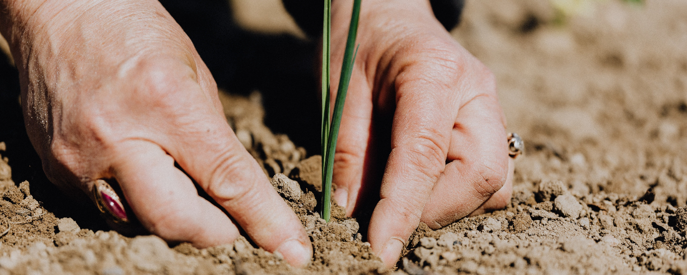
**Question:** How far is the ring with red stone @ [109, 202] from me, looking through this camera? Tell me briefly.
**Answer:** Maybe 8.2 inches.

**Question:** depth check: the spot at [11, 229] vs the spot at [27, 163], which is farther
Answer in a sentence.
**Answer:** The farther one is the spot at [27, 163].

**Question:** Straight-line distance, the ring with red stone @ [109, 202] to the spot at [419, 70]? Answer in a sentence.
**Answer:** It's about 6.3 inches.

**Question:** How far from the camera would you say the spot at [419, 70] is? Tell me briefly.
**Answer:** Depth: 10.3 inches.

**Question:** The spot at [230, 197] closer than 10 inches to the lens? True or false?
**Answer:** True

